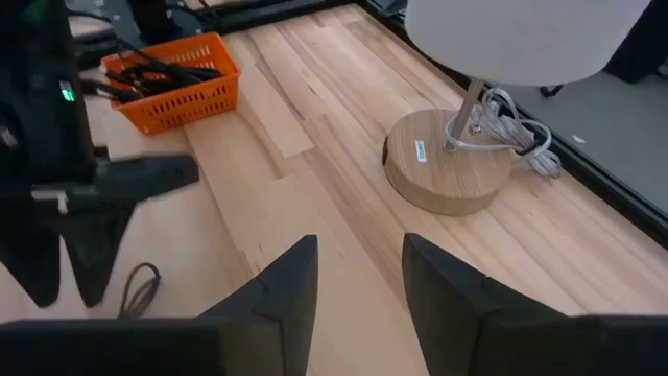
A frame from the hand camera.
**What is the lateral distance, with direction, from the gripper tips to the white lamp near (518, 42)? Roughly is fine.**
right: 104mm

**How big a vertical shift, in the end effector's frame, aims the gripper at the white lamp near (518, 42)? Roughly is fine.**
up: 68mm

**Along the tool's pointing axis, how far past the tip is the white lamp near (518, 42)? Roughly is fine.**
128mm

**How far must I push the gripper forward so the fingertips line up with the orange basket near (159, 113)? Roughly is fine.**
317mm

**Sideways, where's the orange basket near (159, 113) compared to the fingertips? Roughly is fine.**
left: 219mm

